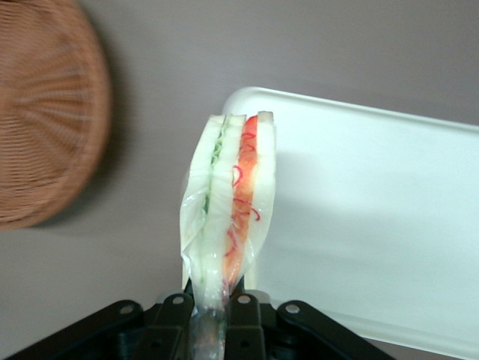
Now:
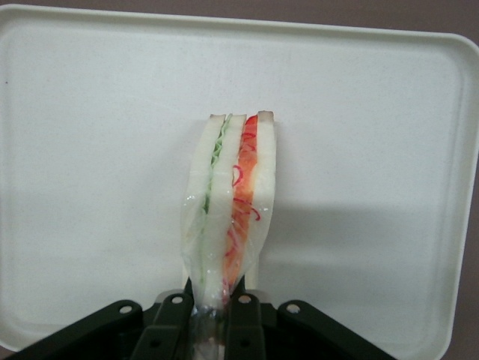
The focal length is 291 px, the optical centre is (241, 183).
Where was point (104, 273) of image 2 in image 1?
[276, 263]
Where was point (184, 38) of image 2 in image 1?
[361, 117]
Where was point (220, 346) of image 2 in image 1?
moved
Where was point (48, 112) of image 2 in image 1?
hidden
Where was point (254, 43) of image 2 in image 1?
[409, 126]
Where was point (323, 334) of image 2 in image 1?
on the gripper
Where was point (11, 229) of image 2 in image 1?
hidden
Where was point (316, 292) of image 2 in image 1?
[420, 297]
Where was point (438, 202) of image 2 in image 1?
out of view
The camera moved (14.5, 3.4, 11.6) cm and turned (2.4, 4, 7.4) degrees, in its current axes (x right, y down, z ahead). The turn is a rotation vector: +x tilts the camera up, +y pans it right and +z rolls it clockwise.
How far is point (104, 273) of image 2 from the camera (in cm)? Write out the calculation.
Match in image 1: (276, 263)
Lens distortion: small
With the camera's turn undone = (276, 263) rotated by (-2.4, -4, -7.4) degrees = (267, 272)
Shift in x = 267 − 104 = 163 px
Pixels from centre = 267 − 241 = 26 px
Depth = (focal length × move right − pixels from centre × move ahead) / shift = (291 × 14.5 − 26 × 11.6) / 163 = (4219.5 − 301.6) / 163 = 3917.9 / 163 = 24.0 cm
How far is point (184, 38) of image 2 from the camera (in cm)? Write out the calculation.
Match in image 1: (361, 117)
Lens distortion: small
With the camera's turn undone = (361, 117) rotated by (-2.4, -4, -7.4) degrees = (329, 118)
Shift in x = 329 − 184 = 145 px
Pixels from centre = 329 − 241 = 88 px
Depth = (focal length × move right − pixels from centre × move ahead) / shift = (291 × 14.5 − 88 × 11.6) / 145 = (4219.5 − 1020.8) / 145 = 3198.7 / 145 = 22.1 cm
